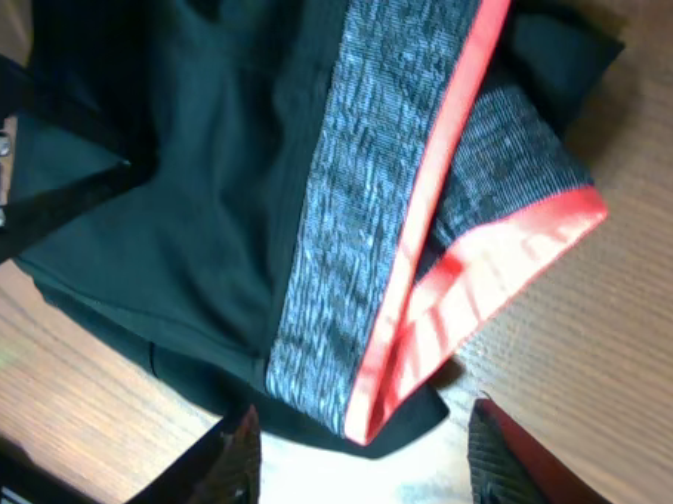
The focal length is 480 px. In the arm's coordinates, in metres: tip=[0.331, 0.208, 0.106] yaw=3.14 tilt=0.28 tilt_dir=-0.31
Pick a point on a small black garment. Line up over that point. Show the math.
Small black garment: at (206, 73)
Spot straight below the gripper: (420, 294)
Error right in the picture ≈ -0.088 m
Error up in the picture ≈ 0.072 m
Picture right, in the arm's axes = (cos(yaw), sin(yaw)) = (cos(3.14), sin(3.14)) = (-1.000, 0.002)
Picture up, in the arm's axes = (-sin(yaw), cos(yaw)) = (-0.002, -1.000)
Move = error right × picture right + error up × picture up = -0.088 × (-1.000, 0.002) + 0.072 × (-0.002, -1.000) = (0.088, -0.072) m
Goal = tip + move = (0.331, 0.208) + (0.088, -0.072) = (0.419, 0.136) m
Length of the move = √(0.088² + (-0.072)²) = 0.114 m
Lined up before moving (within 0.02 m)? 0.114 ≥ 0.02, so no
